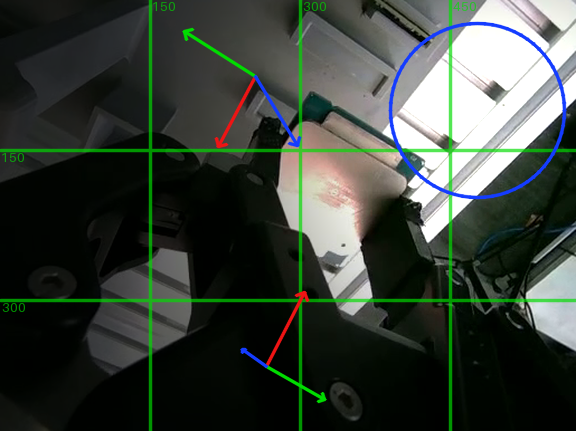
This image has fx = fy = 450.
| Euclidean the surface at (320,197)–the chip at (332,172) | 0.4 inches |
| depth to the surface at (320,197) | 5.8 inches |
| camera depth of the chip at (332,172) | 5.6 inches |
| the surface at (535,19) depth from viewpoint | 9.1 inches |
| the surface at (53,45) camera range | 5.7 inches |
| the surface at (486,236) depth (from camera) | 52.6 inches |
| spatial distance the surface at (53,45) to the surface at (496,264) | 54.8 inches |
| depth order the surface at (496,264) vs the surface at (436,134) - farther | the surface at (496,264) |
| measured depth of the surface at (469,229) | 52.3 inches |
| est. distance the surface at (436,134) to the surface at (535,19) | 3.1 inches |
